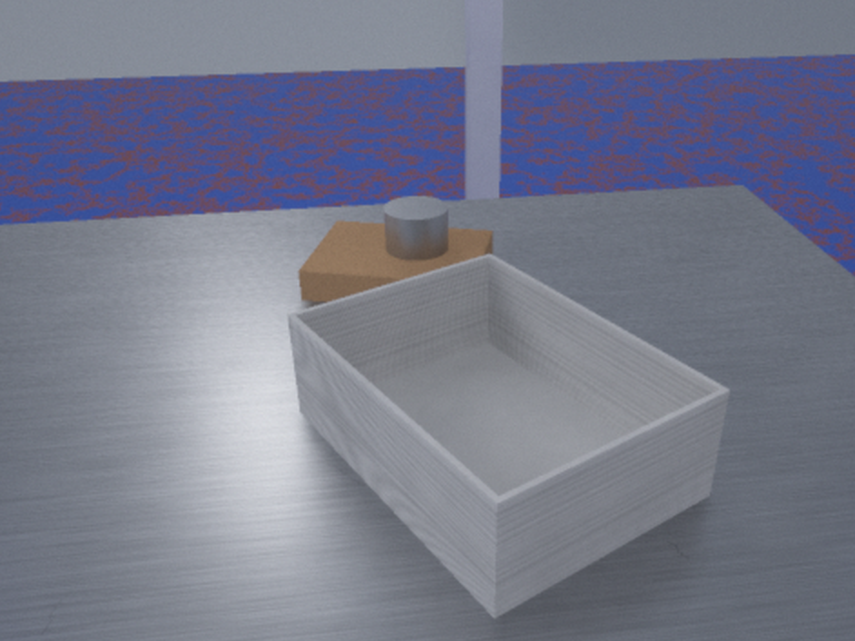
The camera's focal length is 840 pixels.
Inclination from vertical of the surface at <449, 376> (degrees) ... 90
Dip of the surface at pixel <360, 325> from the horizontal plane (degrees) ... 90
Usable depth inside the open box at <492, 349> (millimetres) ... 47
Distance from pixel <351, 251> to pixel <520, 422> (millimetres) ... 169
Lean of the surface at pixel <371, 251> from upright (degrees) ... 90
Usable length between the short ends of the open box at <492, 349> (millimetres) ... 139
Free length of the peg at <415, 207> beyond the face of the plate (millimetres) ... 24
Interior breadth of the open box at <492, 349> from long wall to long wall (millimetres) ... 99
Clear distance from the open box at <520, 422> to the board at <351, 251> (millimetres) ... 32
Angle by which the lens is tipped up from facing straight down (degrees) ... 61
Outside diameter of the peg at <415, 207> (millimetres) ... 36
